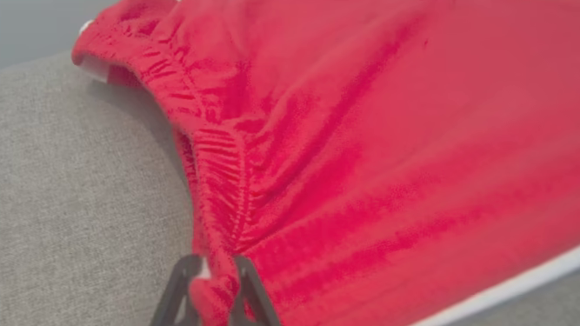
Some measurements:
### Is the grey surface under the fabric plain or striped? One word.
Plain

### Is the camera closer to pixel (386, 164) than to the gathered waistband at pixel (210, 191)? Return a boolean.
false

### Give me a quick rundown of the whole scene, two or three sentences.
A red garment with a gathered elastic edge is spread over a grey, woven-looking surface. Two dark gripper fingers at the bottom are at one end of the gathered edge. A strip of white trim shows along the garment's lower right side.

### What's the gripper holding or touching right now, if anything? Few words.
the end of the red garment's elastic edge

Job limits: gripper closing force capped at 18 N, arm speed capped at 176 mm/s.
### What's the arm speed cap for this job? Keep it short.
176 mm/s

